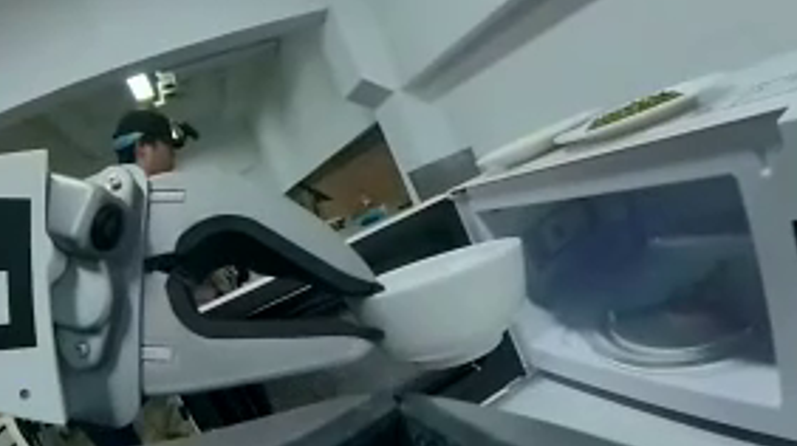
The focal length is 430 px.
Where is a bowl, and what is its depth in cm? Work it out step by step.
Position in the image: (445, 311)
Edge pixels: (383, 331), (523, 284)
Apparent size = √((523 - 383)² + (331 - 284)²) = 148 px
Physical size ≈ 6.7 cm
Depth = focal length × physical size / apparent size = 430 × 6.7 / 148 = 19.5 cm
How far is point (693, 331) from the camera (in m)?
0.35
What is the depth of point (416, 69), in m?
2.35
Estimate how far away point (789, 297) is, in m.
0.20
